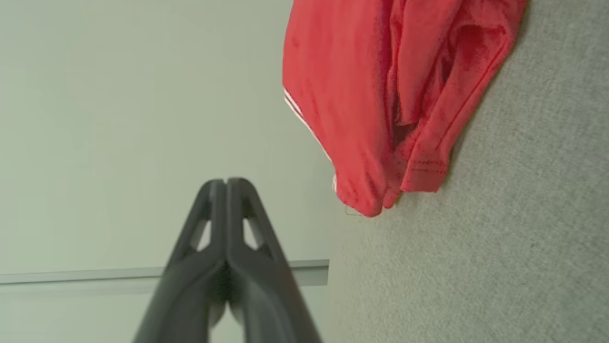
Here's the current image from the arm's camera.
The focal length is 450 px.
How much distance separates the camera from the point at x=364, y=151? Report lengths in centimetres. Roughly 24.0 centimetres.
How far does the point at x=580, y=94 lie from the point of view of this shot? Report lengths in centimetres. Roughly 16.0 centimetres.
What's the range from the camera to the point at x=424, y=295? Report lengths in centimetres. Roughly 26.4 centimetres.
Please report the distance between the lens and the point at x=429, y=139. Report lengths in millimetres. Roughly 223 millimetres.
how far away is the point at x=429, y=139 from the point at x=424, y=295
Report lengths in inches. Roughly 3.6 inches.
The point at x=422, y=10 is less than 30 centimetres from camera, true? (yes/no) Yes.
